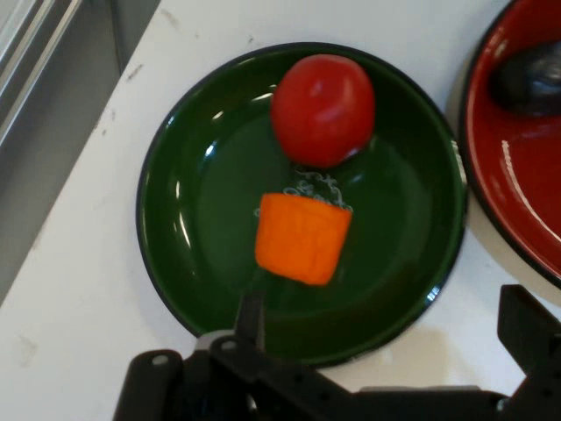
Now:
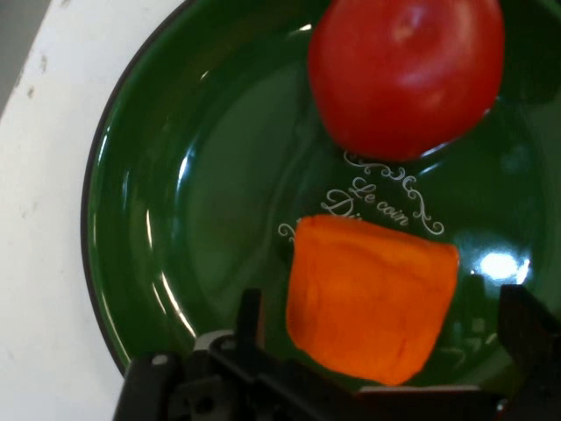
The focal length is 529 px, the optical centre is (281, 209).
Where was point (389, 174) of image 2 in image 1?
[321, 178]
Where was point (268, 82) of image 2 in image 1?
[251, 125]
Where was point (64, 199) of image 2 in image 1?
[122, 197]
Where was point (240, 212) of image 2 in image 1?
[232, 202]
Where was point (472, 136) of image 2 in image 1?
[368, 156]
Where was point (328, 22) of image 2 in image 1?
[279, 89]
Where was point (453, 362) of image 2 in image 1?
[357, 287]
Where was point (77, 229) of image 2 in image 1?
[129, 215]
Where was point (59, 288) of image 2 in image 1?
[116, 252]
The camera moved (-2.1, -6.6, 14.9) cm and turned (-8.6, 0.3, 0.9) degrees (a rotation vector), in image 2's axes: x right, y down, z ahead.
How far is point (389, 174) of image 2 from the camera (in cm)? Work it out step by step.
In image 1: (321, 178)
Lens distortion: small
Without the rotation = (321, 178) rotated by (8.6, -0.3, -0.9) degrees = (318, 96)
Parallax in y = 96 - 174 = -78 px
Pixels from centre = 96 - 209 = -113 px
Depth = (focal length × move down - pixels from centre × move ahead) / parallax = (529 × (-6.6) - (-113) × 14.9) / (-78) = (-3491.4 - (-1683.7)) / (-78) = -1807.7 / (-78) = 23.2 cm
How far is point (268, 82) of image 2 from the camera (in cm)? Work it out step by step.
In image 1: (251, 125)
Lens distortion: small
Without the rotation = (251, 125) rotated by (8.6, -0.3, -0.9) degrees = (245, 41)
Parallax in y = 41 - 82 = -41 px
Pixels from centre = 41 - 209 = -168 px
Depth = (focal length × move down - pixels from centre × move ahead) / parallax = (529 × (-6.6) - (-168) × 14.9) / (-41) = (-3491.4 - (-2503.2)) / (-41) = -988.2 / (-41) = 24.1 cm
